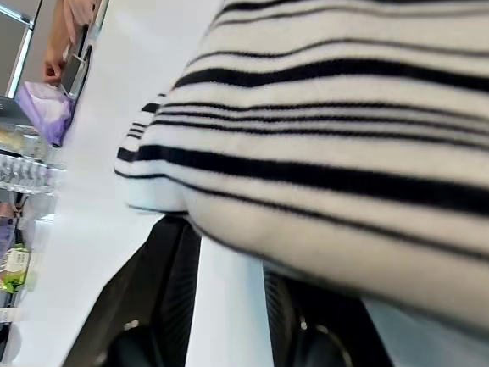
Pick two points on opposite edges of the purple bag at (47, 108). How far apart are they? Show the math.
True size ≈ 9.5 cm
Edges: (32, 124), (63, 93)
Apparent size = √((63 - 32)² + (124 - 93)²) = 44 px
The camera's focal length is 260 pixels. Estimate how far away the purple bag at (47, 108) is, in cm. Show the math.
Distance from the camera = focal length × true size / apparent size = 260 × 9.5 / 44 = 56.1 cm
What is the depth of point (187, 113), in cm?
7.3
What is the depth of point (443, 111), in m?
0.055
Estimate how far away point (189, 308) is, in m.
0.069
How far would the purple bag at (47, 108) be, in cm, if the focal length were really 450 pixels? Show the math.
Distance from the camera = focal length × true size / apparent size = 450 × 9.5 / 44 = 97.2 cm
